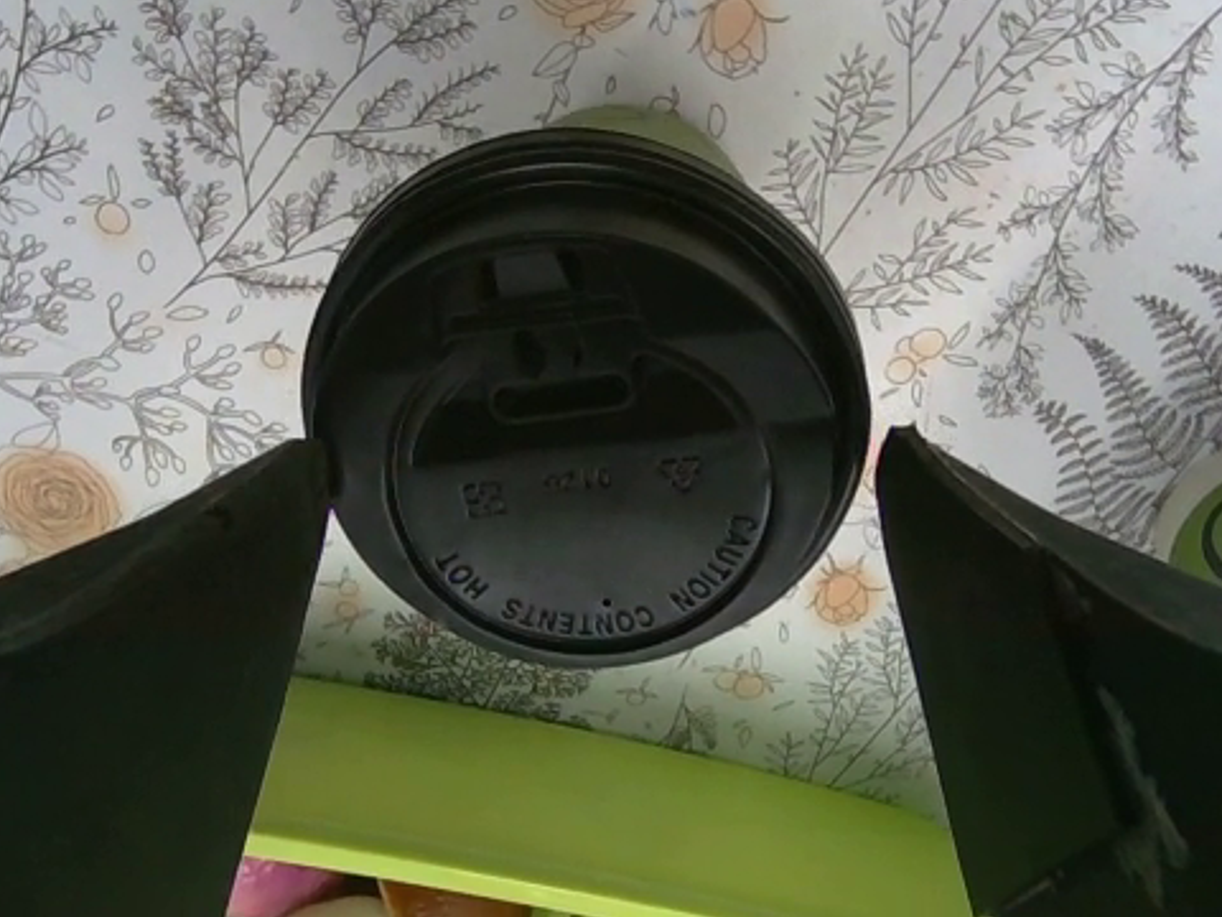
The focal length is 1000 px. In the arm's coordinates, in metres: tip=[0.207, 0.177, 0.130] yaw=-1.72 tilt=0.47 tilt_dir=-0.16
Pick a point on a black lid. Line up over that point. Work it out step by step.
Black lid: pixel (591, 416)
Going straight down, the gripper lands at: (602, 455)
Gap right in the picture ≈ -0.002 m
Gap up in the picture ≈ 0.006 m
Picture right, in the arm's axes = (cos(yaw), sin(yaw)) = (cos(-1.72), sin(-1.72)) = (-0.149, -0.989)
Picture up, in the arm's axes = (-sin(yaw), cos(yaw)) = (0.989, -0.149)
Move = gap right × picture right + gap up × picture up = -0.002 × (-0.149, -0.989) + 0.006 × (0.989, -0.149) = (0.006, 0.001) m
Target = tip + move = (0.207, 0.177) + (0.006, 0.001) = (0.213, 0.178) m
Length of the move = √(0.006² + 0.001²) = 0.006 m
Lined up before the move (within 0.02 m)? 0.006 < 0.02, so yes
